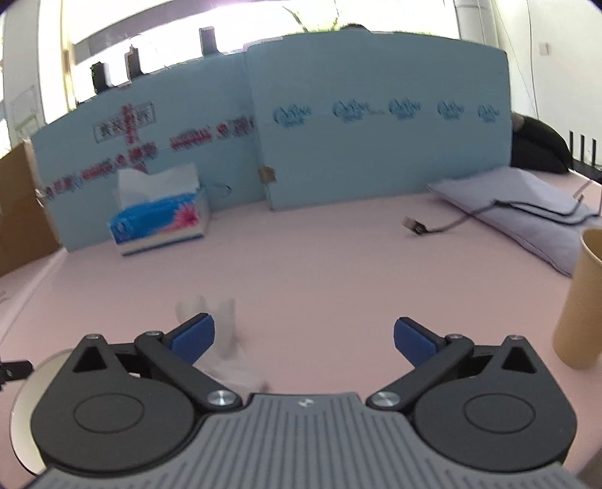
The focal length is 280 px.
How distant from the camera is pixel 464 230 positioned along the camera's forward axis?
0.329 metres

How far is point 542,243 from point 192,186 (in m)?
0.528

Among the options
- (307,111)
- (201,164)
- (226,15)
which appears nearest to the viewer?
(307,111)

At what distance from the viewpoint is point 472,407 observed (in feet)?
0.153

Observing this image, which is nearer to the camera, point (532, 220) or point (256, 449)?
point (256, 449)

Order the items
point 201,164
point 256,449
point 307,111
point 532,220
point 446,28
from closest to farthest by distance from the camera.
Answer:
point 256,449
point 532,220
point 307,111
point 201,164
point 446,28

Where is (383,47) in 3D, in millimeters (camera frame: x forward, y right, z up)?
(330, 122, 305)

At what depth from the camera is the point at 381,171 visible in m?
0.430

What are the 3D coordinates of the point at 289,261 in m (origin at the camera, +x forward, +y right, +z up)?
(0.322, -0.016, -0.014)

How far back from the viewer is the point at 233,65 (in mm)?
383

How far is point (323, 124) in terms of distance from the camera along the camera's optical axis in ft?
1.275

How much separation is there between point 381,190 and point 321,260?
7.95 inches

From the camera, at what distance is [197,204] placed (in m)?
0.400

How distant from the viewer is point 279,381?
0.607 feet

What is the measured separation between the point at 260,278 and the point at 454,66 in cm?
45.1

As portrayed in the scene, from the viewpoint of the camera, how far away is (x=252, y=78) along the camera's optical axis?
0.347 m

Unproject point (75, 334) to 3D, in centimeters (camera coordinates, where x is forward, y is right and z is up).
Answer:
(24.0, -27.2, -10.1)

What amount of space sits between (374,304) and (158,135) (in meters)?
0.439

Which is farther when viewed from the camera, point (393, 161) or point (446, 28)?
point (446, 28)

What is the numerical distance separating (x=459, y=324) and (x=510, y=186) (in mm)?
286

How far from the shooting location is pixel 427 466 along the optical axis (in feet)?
0.111

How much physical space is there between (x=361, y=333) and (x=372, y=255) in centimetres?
11.9

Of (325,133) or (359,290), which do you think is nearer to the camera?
(359,290)
